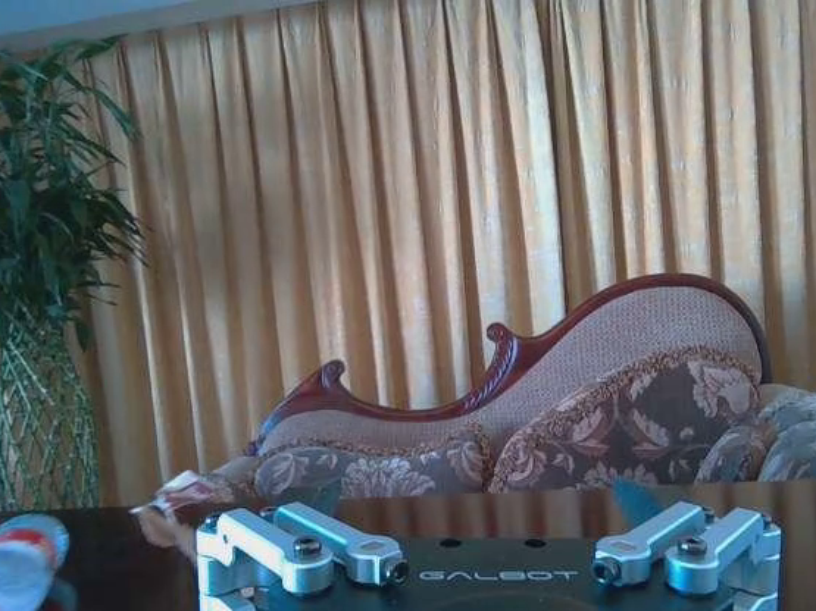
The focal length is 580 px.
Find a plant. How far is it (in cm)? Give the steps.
Location: (56, 221)
Opposite edges: (64, 43), (64, 325)
Size in pixels = 325 − 43 = 282 px
True size ≈ 93.1 cm
Depth = focal length × true size ÷ size in pixels = 580 × 93.1 ÷ 282 = 191.5 cm
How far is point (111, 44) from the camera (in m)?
1.941
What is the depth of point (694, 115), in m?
2.236
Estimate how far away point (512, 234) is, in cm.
234.1
